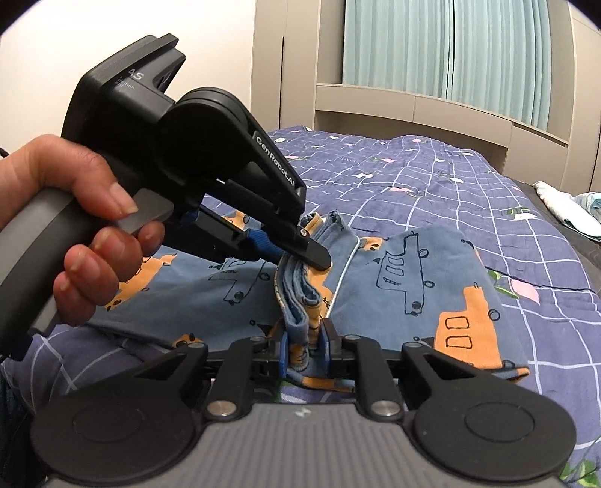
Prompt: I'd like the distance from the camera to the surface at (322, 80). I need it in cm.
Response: Its depth is about 177.1 cm.

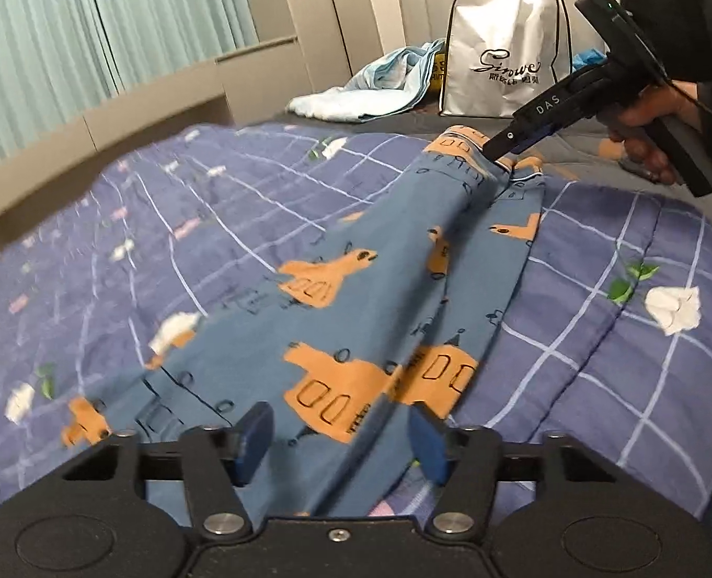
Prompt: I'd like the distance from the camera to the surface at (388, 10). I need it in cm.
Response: Its depth is about 186.9 cm.

